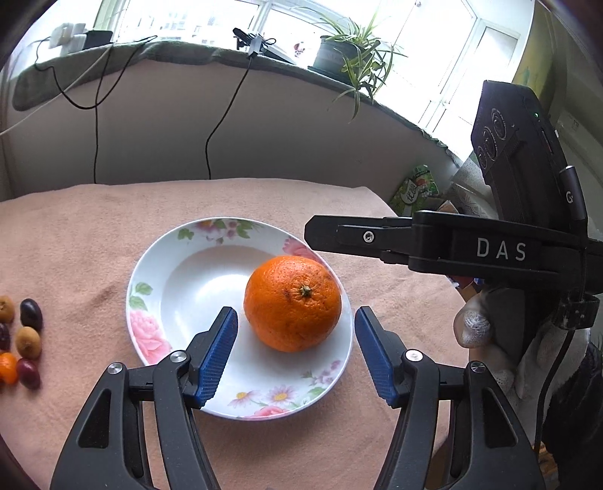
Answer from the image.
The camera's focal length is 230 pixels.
How many cm is the plant from the camera along each axis? The axes are x right, y down, z forward; give signed x, y, z. -> (11.1, -39.8, 34.3)
